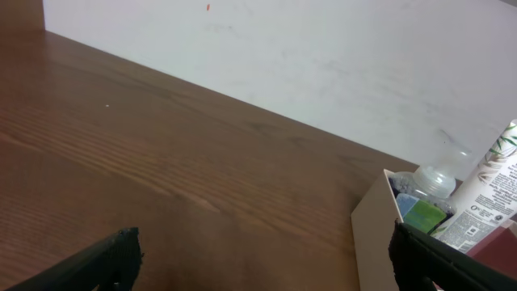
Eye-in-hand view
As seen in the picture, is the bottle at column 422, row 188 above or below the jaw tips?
above
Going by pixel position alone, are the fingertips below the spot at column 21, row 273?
no
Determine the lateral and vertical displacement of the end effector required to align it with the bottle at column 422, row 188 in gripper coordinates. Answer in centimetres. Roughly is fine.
19cm right, 10cm down
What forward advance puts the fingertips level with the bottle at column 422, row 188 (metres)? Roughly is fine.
around 0.18m
